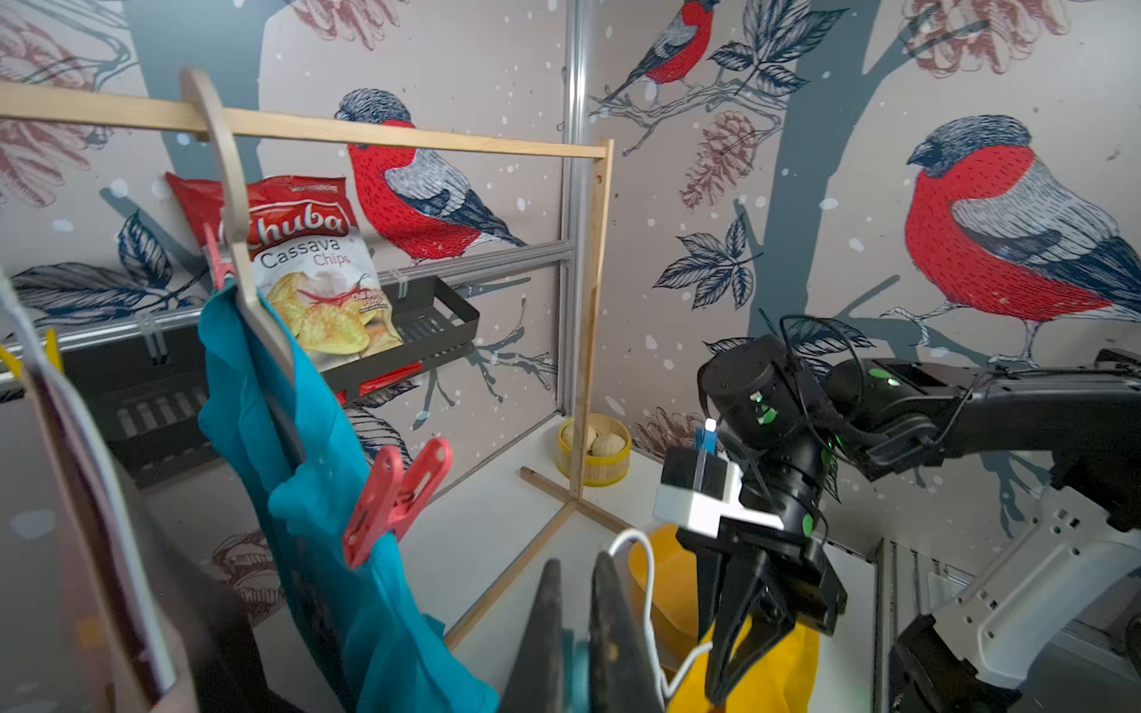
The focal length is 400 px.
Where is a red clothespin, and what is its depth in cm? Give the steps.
Pixel: (390, 503)
Edges: (366, 482), (416, 516)
Span in the image = √((416 - 366)² + (516 - 482)²) = 60 px
Real span ≈ 2.1 cm
Distance from the camera = focal length × real span / span in the image = 400 × 2.1 / 60 = 14.0 cm
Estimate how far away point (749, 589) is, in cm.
26.1
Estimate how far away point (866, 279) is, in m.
0.651
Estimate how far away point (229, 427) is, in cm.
31.8
